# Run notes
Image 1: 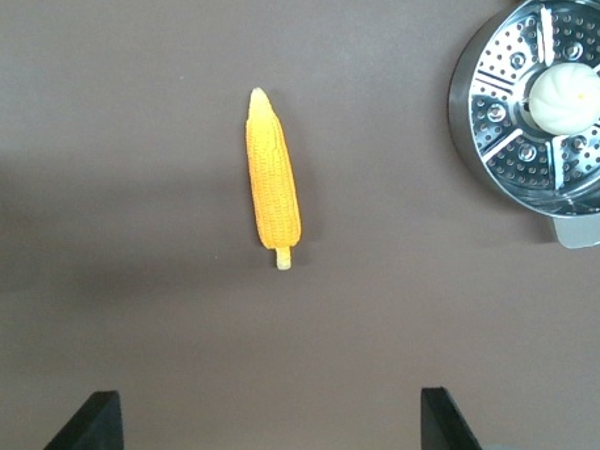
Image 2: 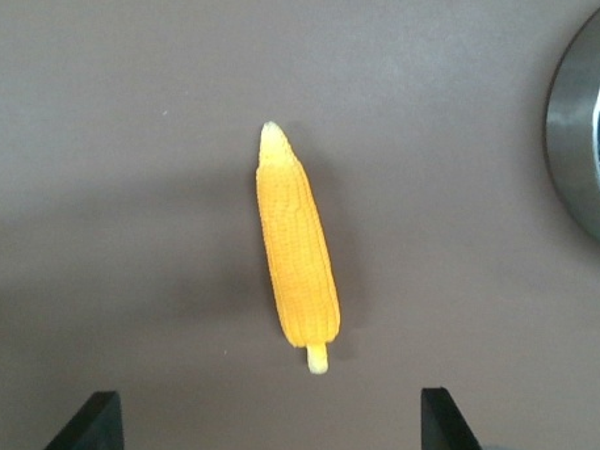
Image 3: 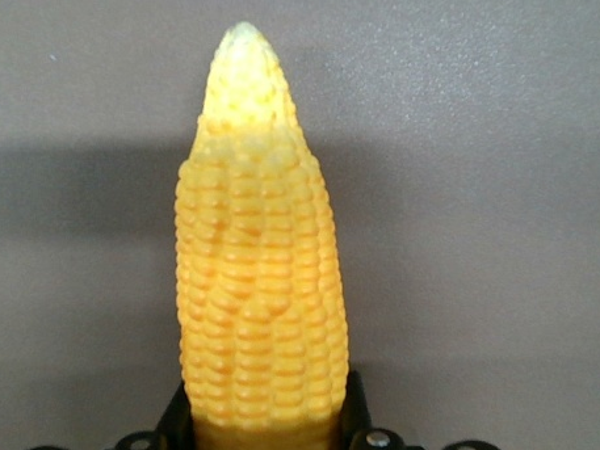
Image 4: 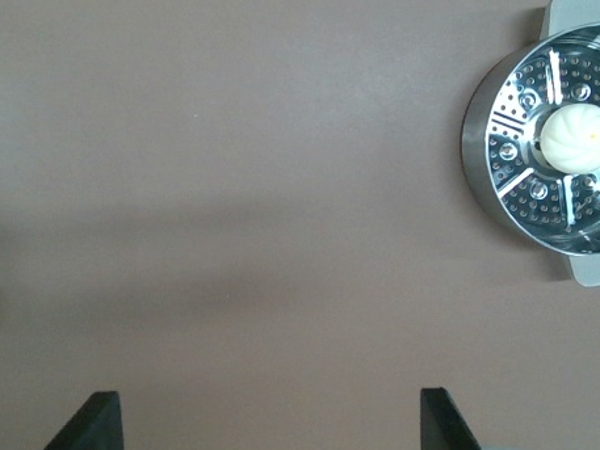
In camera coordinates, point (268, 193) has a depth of 58.8 cm.
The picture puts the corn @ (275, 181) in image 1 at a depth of 55.7 cm.
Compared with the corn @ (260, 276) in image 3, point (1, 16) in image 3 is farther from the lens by 2.1 cm.
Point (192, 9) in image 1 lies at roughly 55.6 cm from the camera.
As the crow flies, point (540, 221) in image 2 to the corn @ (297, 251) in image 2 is 20.1 cm.
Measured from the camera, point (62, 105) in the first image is 58.3 cm away.
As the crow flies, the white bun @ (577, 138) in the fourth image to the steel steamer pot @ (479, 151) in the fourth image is 11.2 cm.
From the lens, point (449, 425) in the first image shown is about 12.4 cm away.
